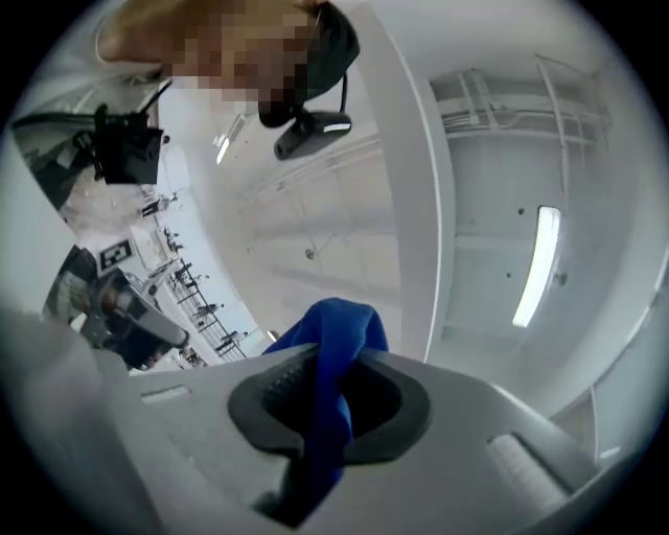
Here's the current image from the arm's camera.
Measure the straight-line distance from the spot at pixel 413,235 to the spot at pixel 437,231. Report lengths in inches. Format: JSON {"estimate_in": 4.6}
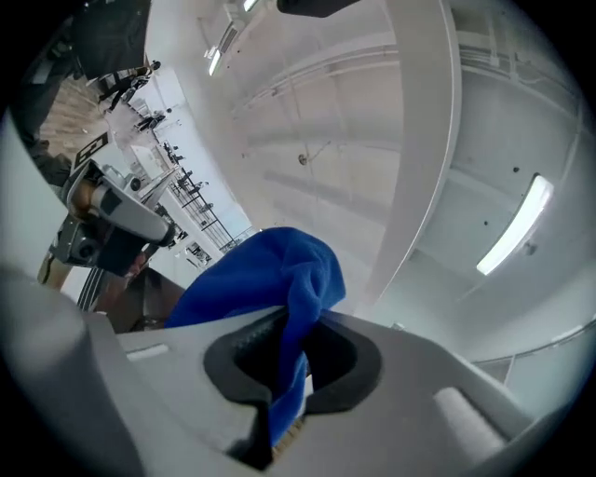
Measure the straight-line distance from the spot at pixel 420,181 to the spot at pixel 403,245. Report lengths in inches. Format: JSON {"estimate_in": 18.9}
